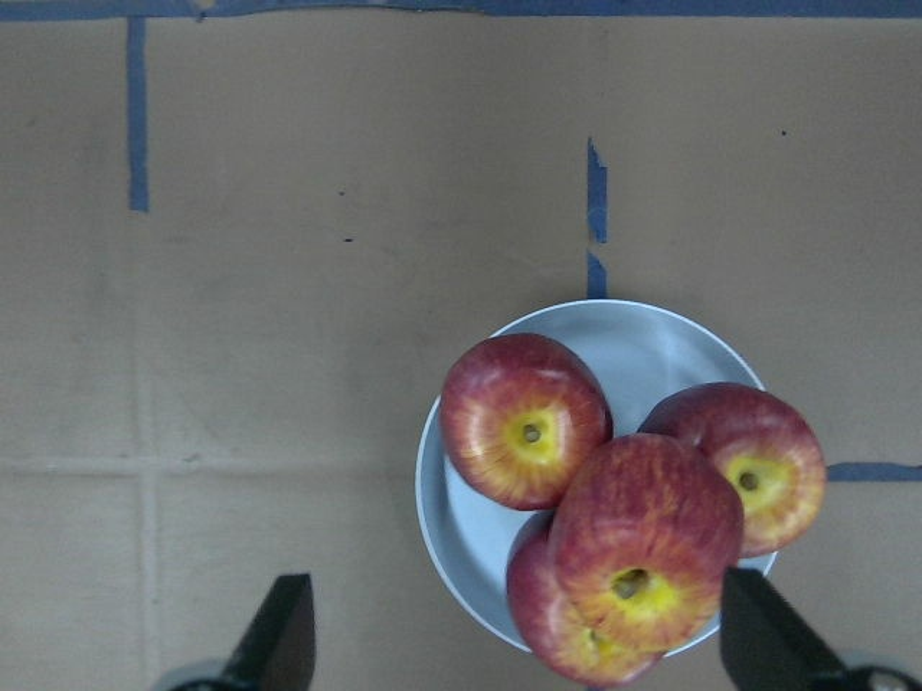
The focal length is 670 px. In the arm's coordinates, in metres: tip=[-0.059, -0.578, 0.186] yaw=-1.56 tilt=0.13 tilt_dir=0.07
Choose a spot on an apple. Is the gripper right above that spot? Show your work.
Apple: pixel (757, 439)
Where the gripper would land: (498, 494)
Offset right in the picture ≈ 0.104 m
Offset up in the picture ≈ 0.020 m
Picture right, in the arm's axes = (cos(yaw), sin(yaw)) = (cos(-1.56), sin(-1.56)) = (0.011, -1.000)
Picture up, in the arm's axes = (-sin(yaw), cos(yaw)) = (1.000, 0.011)
Move = offset right × picture right + offset up × picture up = 0.104 × (0.011, -1.000) + 0.020 × (1.000, 0.011) = (0.021, -0.104) m
New position = tip + move = (-0.059, -0.578) + (0.021, -0.104) = (-0.038, -0.682) m
Length of the move = √(0.021² + (-0.104)²) = 0.106 m
Lined up (within 0.02 m)? 0.106 ≥ 0.02, so no
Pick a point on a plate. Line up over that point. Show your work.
Plate: pixel (644, 351)
Where the gripper would land: (498, 494)
Offset right in the picture ≈ 0.076 m
Offset up in the picture ≈ 0.057 m
Picture right, in the arm's axes = (cos(yaw), sin(yaw)) = (cos(-1.56), sin(-1.56)) = (0.011, -1.000)
Picture up, in the arm's axes = (-sin(yaw), cos(yaw)) = (1.000, 0.011)
Move = offset right × picture right + offset up × picture up = 0.076 × (0.011, -1.000) + 0.057 × (1.000, 0.011) = (0.058, -0.075) m
New position = tip + move = (-0.059, -0.578) + (0.058, -0.075) = (-0.001, -0.653) m
Length of the move = √(0.058² + (-0.075)²) = 0.095 m
Lined up already (within 0.02 m)? 0.095 ≥ 0.02, so no
